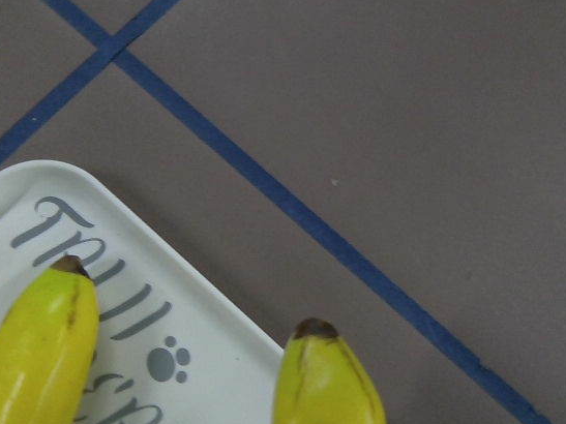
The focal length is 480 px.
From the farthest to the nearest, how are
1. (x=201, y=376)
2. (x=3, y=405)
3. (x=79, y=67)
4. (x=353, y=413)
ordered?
(x=79, y=67)
(x=201, y=376)
(x=3, y=405)
(x=353, y=413)

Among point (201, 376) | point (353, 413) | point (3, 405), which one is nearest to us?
point (353, 413)

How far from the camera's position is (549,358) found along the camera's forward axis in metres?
0.23

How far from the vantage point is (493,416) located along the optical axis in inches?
8.69

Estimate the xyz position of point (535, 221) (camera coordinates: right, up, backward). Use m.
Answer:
(0.127, -0.005, -0.241)

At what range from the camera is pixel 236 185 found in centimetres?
23.5

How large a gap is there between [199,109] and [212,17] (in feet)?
0.17

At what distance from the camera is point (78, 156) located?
232 mm

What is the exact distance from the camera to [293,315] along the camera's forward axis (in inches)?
8.81

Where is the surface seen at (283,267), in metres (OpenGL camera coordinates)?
(0.000, -0.026, -0.228)

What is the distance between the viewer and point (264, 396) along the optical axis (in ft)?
0.70

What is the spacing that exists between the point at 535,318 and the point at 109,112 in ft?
0.76

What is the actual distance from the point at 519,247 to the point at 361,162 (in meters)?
0.09

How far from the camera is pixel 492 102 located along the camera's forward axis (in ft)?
0.83

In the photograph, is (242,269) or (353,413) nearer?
(353,413)

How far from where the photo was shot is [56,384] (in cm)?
18.0

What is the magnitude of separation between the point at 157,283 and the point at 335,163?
0.338 ft

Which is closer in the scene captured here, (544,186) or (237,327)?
(237,327)

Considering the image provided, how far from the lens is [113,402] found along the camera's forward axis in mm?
209

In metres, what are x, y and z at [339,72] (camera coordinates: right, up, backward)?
(0.030, 0.072, -0.250)

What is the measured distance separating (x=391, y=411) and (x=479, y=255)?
0.09m

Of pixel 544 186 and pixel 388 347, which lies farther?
pixel 544 186

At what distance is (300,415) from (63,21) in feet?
0.73
